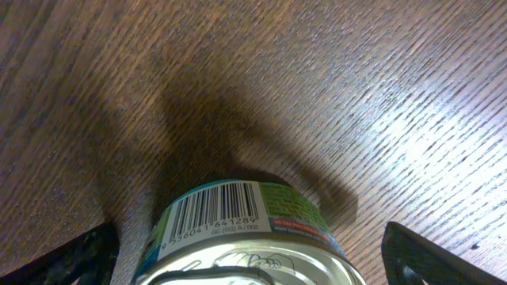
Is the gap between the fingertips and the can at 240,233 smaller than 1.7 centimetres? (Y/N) N
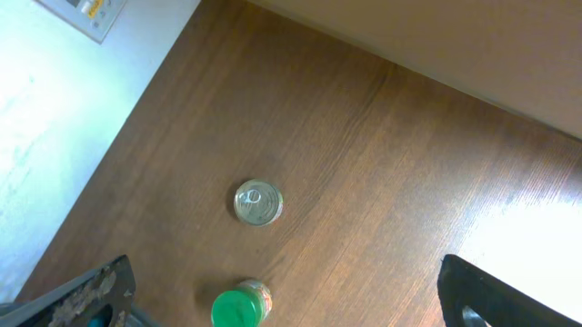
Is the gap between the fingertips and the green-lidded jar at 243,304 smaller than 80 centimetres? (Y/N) Y
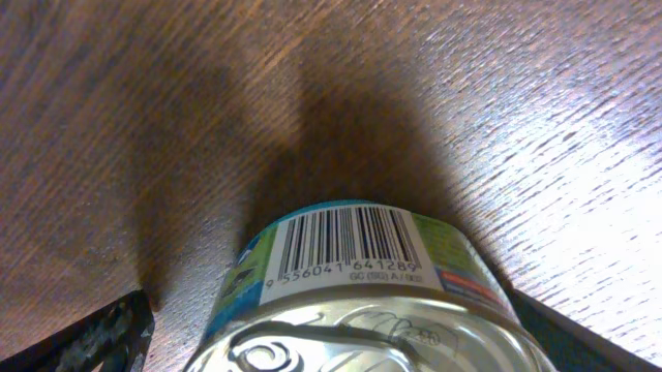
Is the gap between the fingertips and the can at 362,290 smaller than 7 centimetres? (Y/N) Y
